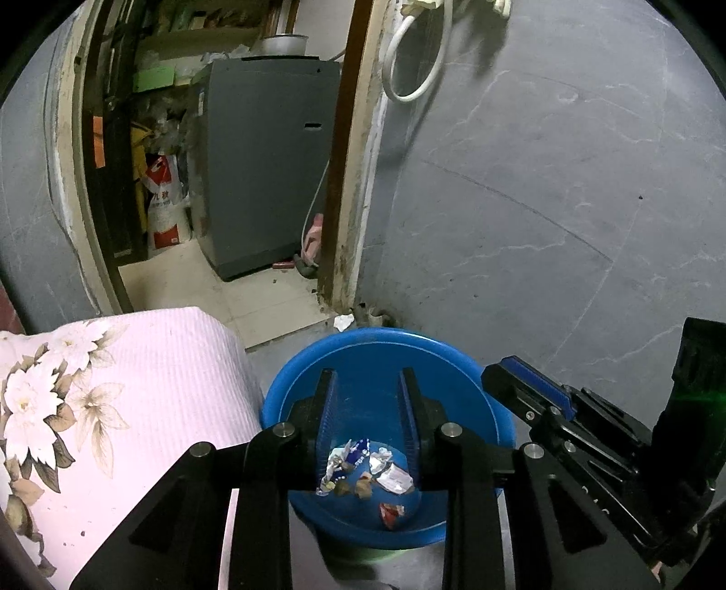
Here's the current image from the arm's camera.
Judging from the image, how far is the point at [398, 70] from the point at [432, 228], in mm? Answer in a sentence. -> The 3D distance between the point at [398, 70] and the point at [432, 228] comes to 446 mm.
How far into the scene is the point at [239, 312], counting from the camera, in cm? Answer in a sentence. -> Seen from the camera, the point at [239, 312] lies at a depth of 93.0 cm.
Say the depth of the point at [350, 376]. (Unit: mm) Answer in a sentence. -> Measured from the camera, the point at [350, 376] is 378 mm away.
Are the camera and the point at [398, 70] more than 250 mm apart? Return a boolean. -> True
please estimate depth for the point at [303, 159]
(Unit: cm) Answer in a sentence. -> From the lens, the point at [303, 159] is about 92.6 cm away.
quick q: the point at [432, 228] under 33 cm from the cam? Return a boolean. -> False
